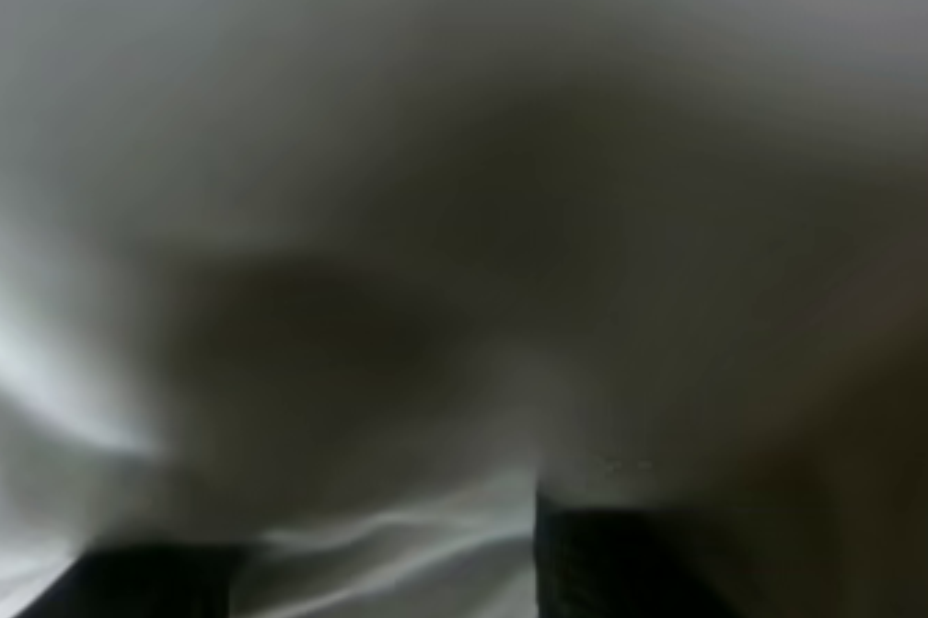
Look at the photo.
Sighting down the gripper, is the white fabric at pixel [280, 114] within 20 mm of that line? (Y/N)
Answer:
N.
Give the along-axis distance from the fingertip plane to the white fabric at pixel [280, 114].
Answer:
0.3 in.
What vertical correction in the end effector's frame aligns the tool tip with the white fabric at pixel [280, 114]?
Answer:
Up: 1.7 in.
